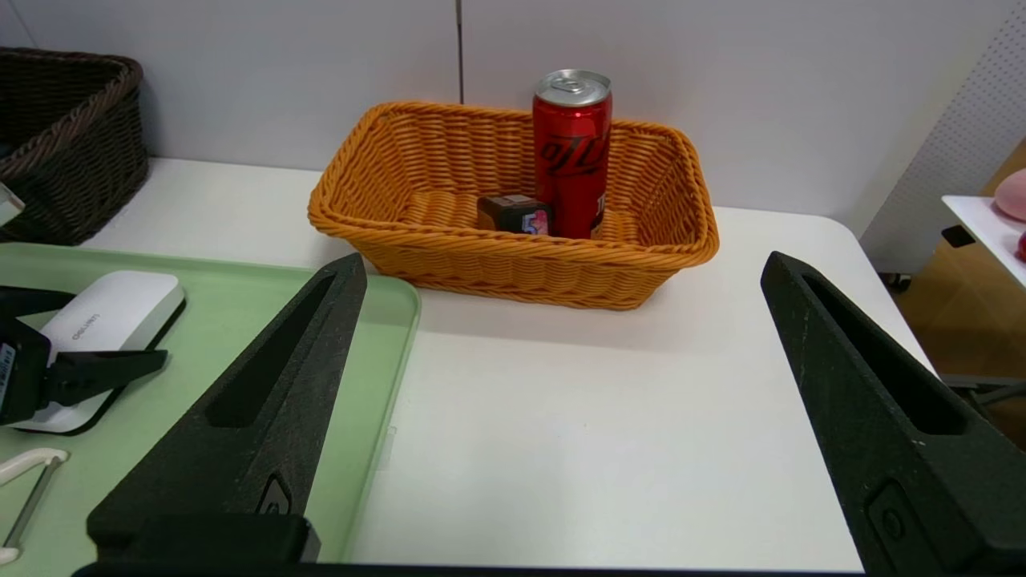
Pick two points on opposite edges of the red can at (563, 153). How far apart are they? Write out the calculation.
Physical size ≈ 5.2 cm
Edge pixels: (535, 153), (607, 153)
Size in pixels = 607 − 535 = 72 px
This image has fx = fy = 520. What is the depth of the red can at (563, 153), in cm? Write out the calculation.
Depth = focal length × physical size ÷ size in pixels = 520 × 5.2 ÷ 72 = 37.6 cm
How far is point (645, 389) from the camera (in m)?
0.38
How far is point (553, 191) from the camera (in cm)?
39.5
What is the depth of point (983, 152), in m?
1.23
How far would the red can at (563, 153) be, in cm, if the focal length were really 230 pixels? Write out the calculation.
Depth = focal length × physical size ÷ size in pixels = 230 × 5.2 ÷ 72 = 16.6 cm
